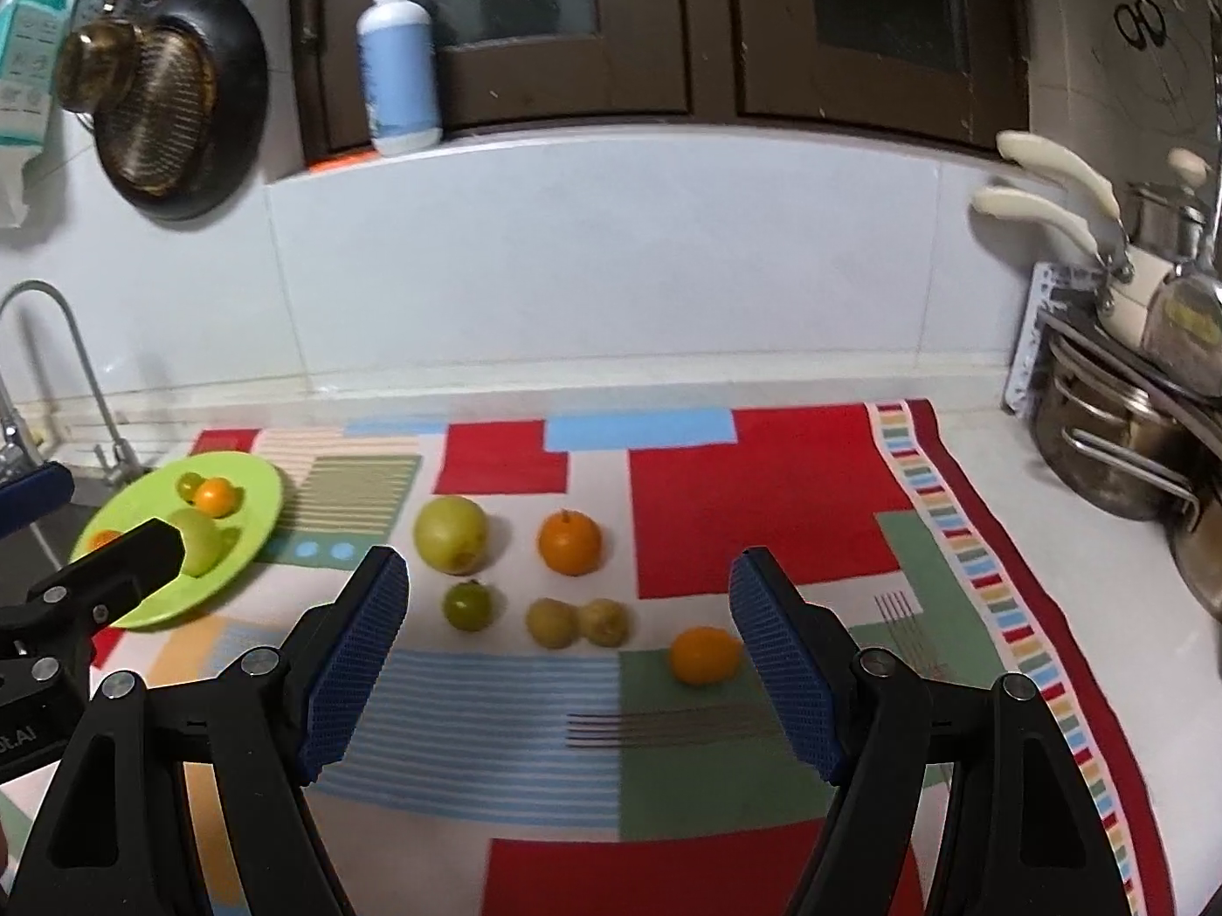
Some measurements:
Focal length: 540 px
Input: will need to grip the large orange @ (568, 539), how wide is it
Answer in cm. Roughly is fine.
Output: 4 cm
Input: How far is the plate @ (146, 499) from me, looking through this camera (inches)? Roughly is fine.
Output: 15 in
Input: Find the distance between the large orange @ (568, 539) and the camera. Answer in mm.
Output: 315 mm
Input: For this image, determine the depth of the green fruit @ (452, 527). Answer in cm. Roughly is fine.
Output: 31 cm
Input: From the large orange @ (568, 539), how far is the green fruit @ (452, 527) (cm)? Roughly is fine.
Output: 7 cm
